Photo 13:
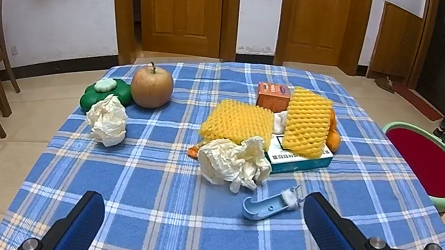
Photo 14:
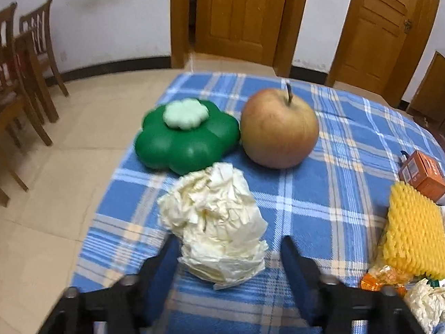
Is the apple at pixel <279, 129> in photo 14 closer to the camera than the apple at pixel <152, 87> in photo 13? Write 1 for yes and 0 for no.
1
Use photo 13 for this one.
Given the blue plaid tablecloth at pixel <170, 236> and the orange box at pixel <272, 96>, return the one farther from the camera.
The orange box.
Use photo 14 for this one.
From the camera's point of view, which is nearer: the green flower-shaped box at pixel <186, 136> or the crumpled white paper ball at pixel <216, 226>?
The crumpled white paper ball.
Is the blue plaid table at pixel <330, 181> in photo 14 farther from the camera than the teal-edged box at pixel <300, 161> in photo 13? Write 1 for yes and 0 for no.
0
